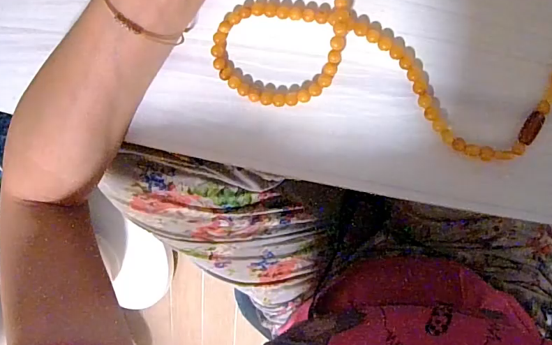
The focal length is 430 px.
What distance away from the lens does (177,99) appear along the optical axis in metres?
0.257

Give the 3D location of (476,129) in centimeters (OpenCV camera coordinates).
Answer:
(10.4, -2.2, 20.5)

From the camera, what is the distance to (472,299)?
40.1cm

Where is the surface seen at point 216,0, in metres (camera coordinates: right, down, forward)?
(-0.037, -0.100, 0.236)

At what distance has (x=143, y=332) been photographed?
1454 millimetres

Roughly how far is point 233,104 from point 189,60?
1.56 inches

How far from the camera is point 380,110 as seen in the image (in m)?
0.219

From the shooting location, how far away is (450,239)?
422 mm

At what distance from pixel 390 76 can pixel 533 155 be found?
0.290 ft

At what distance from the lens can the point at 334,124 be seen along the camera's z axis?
0.230 m

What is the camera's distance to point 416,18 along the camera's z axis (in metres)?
0.204

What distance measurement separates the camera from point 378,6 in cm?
20.9

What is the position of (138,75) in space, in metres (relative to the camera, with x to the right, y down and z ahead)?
(-0.081, -0.055, 0.236)

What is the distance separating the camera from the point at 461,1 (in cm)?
19.4
